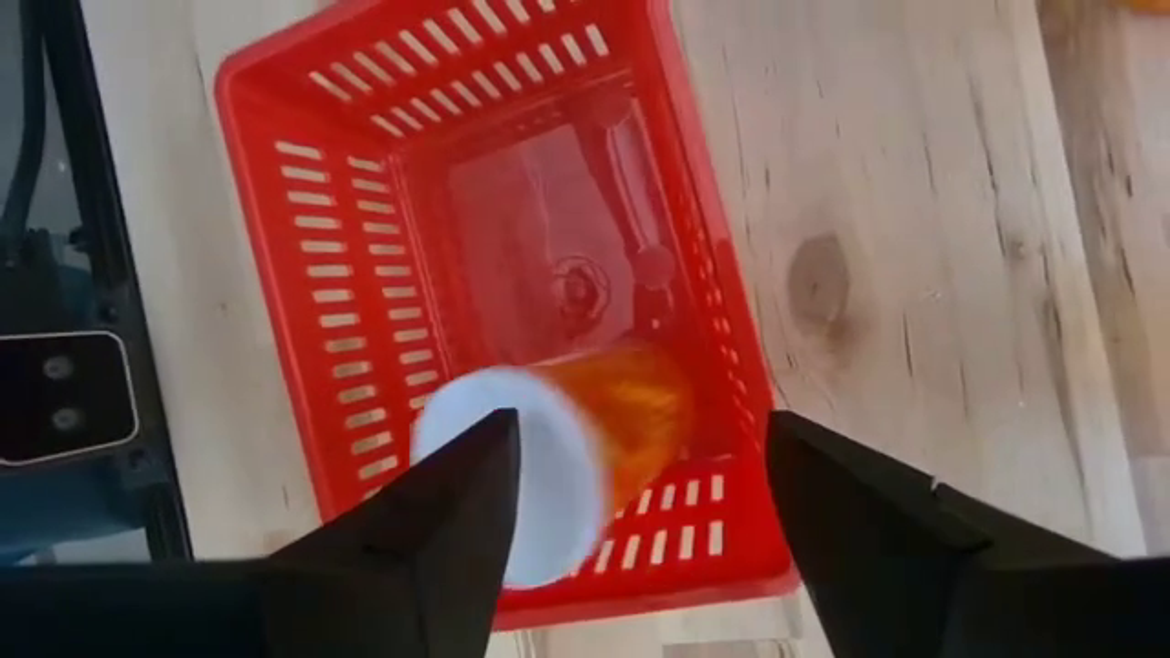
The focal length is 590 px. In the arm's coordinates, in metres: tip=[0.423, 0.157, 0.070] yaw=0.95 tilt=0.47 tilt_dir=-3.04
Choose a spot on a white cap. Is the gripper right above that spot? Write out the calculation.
White cap: pixel (562, 476)
Spot straight below the gripper: (702, 391)
Gap right in the picture ≈ -0.014 m
Gap up in the picture ≈ -0.008 m
Picture right, in the arm's axes = (cos(yaw), sin(yaw)) = (cos(0.95), sin(0.95)) = (0.582, 0.813)
Picture up, in the arm's axes = (-sin(yaw), cos(yaw)) = (-0.813, 0.582)
Move = gap right · picture right + gap up · picture up = -0.014 · (0.582, 0.813) + (-0.008) · (-0.813, 0.582) = (-0.002, -0.016) m
Goal = tip + move = (0.423, 0.157) + (-0.002, -0.016) = (0.421, 0.141) m
Length of the move = √((-0.002)² + (-0.016)²) = 0.016 m
Lined up (within 0.02 m)? 0.016 < 0.02, so yes
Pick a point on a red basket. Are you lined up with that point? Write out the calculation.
Red basket: pixel (468, 148)
Spot straight below the gripper: (702, 391)
Gap right in the picture ≈ -0.072 m
Gap up in the picture ≈ 0.074 m
Picture right, in the arm's axes = (cos(yaw), sin(yaw)) = (cos(0.95), sin(0.95)) = (0.582, 0.813)
Picture up, in the arm's axes = (-sin(yaw), cos(yaw)) = (-0.813, 0.582)
Move = gap right · picture right + gap up · picture up = -0.072 · (0.582, 0.813) + 0.074 · (-0.813, 0.582) = (-0.102, -0.015) m
Goal = tip + move = (0.423, 0.157) + (-0.102, -0.015) = (0.321, 0.142) m
Length of the move = √((-0.102)² + (-0.015)²) = 0.103 m
Lined up (within 0.02 m)? 0.103 ≥ 0.02, so no
